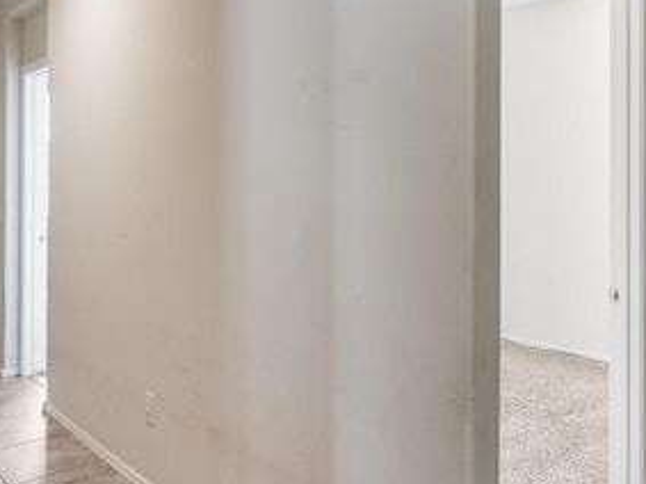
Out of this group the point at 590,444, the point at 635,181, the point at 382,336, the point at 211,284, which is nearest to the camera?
the point at 382,336

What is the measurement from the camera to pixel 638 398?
86.8 inches

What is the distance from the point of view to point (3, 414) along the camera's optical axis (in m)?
4.38

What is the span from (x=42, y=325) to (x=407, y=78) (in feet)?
13.6

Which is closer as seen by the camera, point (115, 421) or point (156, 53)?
point (156, 53)

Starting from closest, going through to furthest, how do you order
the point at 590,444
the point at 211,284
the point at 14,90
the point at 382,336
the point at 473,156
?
the point at 473,156, the point at 382,336, the point at 211,284, the point at 590,444, the point at 14,90

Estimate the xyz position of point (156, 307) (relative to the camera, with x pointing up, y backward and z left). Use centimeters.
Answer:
(-25, -302, 64)

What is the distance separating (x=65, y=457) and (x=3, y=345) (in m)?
1.79

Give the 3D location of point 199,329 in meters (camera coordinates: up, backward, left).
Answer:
(-0.31, -2.70, 0.42)

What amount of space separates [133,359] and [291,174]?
1483 millimetres

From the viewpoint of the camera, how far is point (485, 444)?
1.58 m

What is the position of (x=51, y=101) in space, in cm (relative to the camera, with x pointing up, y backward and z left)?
(77, -396, 140)

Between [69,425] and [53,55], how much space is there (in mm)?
1955

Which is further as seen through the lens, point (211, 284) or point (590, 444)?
point (590, 444)

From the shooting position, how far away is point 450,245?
5.19 feet

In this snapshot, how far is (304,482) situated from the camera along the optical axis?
7.07 ft

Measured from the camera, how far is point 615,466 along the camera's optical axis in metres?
2.29

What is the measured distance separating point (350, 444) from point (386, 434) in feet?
0.57

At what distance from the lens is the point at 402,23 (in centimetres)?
167

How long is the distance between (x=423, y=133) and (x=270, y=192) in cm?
74

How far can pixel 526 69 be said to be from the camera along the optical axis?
16.7 feet

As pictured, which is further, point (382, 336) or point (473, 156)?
point (382, 336)

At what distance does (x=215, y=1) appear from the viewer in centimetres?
250
